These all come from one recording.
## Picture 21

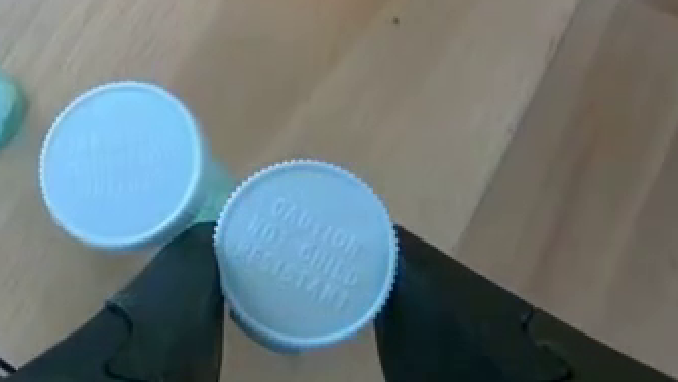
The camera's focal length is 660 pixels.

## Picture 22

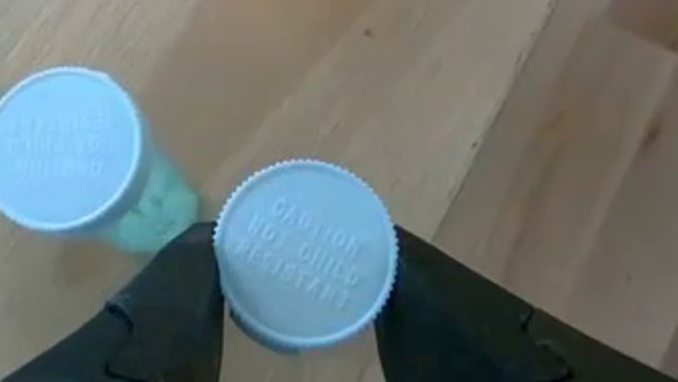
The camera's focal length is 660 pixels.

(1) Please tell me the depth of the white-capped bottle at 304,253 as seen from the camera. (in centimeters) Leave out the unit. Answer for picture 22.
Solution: 9.4
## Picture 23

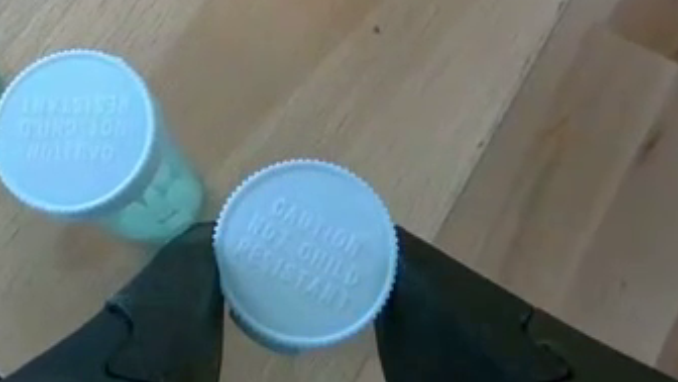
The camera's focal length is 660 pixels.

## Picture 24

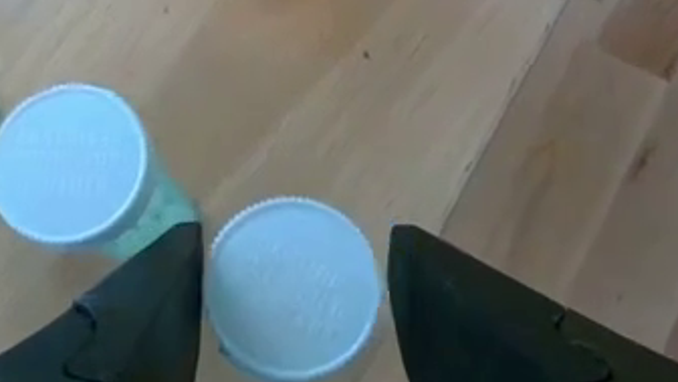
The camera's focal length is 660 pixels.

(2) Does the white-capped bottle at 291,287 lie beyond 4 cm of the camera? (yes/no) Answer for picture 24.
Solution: yes
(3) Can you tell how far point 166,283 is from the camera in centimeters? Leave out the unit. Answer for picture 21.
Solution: 7.9
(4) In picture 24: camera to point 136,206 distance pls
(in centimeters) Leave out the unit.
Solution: 10.0
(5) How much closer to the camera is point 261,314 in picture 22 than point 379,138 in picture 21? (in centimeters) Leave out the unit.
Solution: 6.8
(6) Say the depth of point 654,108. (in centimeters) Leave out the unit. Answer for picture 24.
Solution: 32.6
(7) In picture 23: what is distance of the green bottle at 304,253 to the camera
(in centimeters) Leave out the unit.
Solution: 9.3
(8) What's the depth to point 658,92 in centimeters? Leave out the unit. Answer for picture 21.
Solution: 31.0
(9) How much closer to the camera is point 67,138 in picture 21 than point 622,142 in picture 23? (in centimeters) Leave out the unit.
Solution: 21.9
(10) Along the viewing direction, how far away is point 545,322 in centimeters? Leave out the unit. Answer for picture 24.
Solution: 7.7
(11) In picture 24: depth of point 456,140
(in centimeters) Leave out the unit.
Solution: 16.6
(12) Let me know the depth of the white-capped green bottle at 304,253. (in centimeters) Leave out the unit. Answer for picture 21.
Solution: 9.3
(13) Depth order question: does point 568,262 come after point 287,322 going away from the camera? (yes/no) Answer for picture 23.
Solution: yes
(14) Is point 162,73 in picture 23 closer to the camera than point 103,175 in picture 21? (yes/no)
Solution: no
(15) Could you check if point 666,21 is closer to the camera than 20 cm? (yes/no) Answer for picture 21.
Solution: no
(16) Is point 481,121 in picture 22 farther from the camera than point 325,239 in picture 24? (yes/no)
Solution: yes
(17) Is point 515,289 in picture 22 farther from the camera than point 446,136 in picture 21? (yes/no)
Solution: yes
